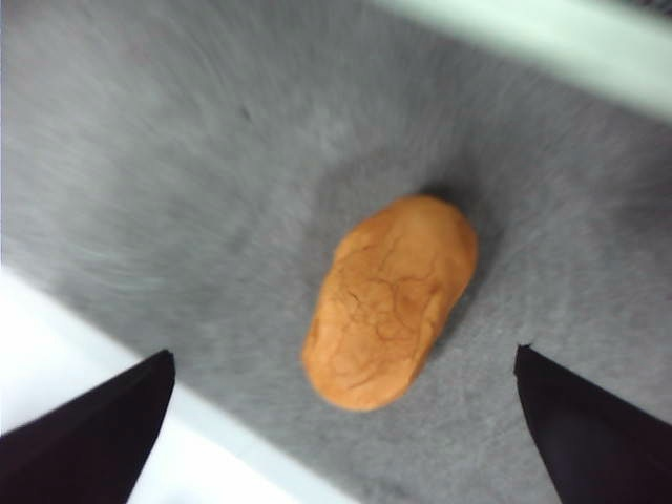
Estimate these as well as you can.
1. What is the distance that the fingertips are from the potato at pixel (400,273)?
56 mm
